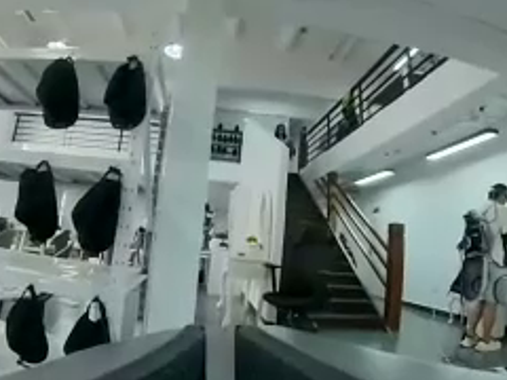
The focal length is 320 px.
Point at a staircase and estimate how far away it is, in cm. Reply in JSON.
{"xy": [313, 254], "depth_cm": 308.6}
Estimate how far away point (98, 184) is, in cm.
96.4
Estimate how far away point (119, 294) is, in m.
0.968
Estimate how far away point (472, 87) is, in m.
2.437
